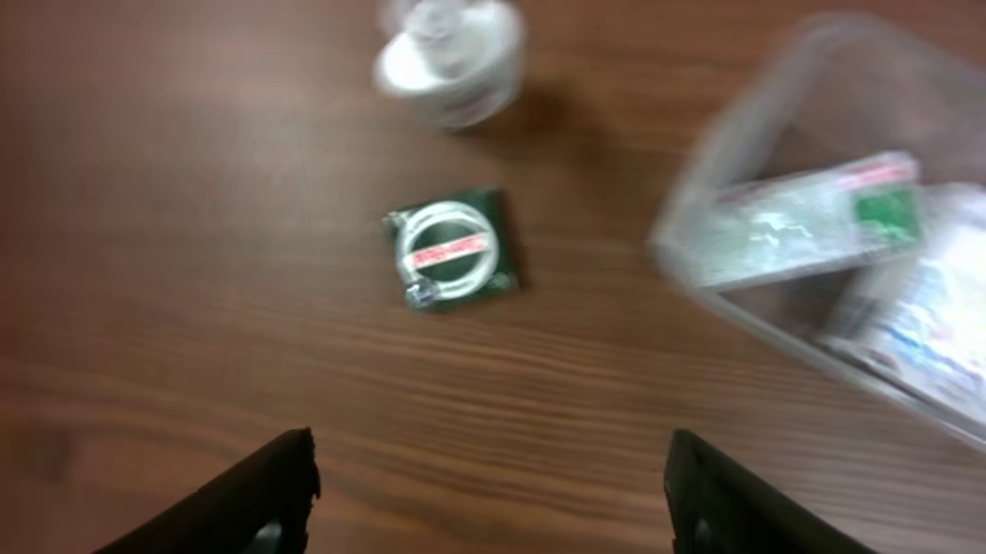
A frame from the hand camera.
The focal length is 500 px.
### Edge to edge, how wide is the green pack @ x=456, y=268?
around 6.6 centimetres

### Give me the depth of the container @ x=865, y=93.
around 29.6 centimetres

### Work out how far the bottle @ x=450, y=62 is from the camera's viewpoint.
around 20.6 centimetres

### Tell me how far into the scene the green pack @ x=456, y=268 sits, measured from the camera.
around 29.4 centimetres

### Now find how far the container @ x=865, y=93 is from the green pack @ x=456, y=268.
around 26.6 centimetres

